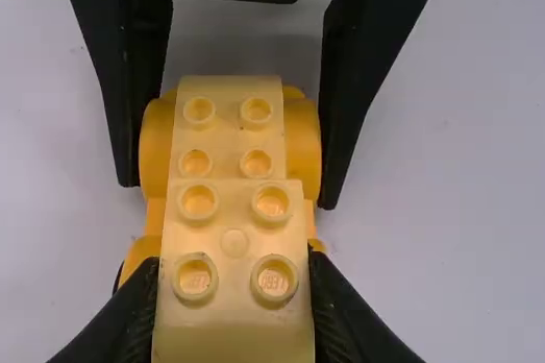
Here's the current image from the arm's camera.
Checking: how far is the pale yellow studded block at (234, 335) from my camera right now? Round it.
Answer: Around 8 cm.
